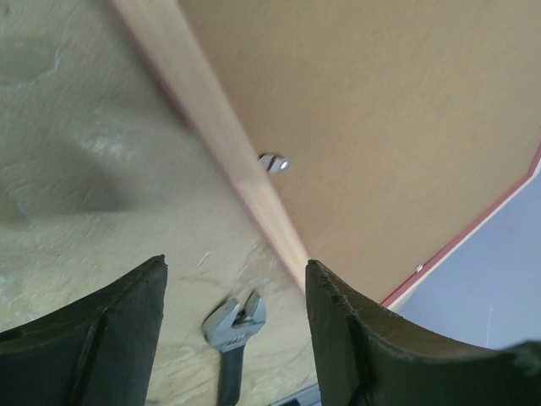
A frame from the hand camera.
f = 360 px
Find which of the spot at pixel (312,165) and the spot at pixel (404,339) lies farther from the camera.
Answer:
The spot at pixel (312,165).
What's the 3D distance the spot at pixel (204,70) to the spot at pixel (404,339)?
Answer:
11.7 cm.
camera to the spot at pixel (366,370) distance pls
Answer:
7.0 cm.
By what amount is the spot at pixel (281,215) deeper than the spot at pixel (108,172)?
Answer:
7.2 cm.
